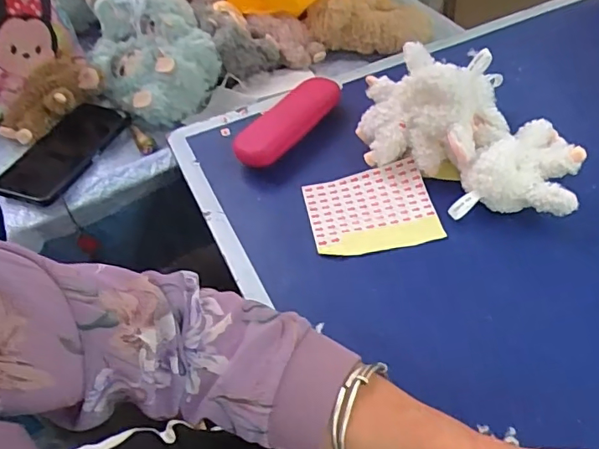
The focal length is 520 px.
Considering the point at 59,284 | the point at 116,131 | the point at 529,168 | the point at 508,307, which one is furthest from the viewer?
the point at 116,131

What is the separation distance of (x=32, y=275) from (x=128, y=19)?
510 millimetres

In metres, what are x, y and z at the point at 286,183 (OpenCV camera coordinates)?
(-0.013, -0.042, 0.540)

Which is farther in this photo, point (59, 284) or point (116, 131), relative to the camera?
point (116, 131)

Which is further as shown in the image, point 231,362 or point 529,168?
point 529,168

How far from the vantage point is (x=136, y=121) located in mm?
648

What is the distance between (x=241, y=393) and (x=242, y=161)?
27.5 cm

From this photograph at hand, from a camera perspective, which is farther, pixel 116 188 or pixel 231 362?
pixel 116 188

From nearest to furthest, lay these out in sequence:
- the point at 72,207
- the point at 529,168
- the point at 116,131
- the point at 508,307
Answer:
1. the point at 508,307
2. the point at 529,168
3. the point at 72,207
4. the point at 116,131

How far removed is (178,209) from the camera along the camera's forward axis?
65.7 centimetres

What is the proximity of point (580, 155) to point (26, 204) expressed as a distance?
556mm

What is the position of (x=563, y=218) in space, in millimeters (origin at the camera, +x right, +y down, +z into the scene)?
(243, -6, 463)

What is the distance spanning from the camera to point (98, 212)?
0.598 meters

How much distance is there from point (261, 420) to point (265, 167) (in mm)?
279

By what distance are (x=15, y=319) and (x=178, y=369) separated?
113 mm

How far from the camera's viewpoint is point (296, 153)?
1.820 feet

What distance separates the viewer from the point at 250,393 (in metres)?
0.341

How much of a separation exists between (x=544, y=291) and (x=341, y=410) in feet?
0.692

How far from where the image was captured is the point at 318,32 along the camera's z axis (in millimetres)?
693

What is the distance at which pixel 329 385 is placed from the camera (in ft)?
1.103

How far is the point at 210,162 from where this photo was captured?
56.8 cm

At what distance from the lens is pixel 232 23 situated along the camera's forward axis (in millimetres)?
671

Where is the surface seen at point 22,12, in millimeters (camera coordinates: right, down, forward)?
(-312, -239, 620)
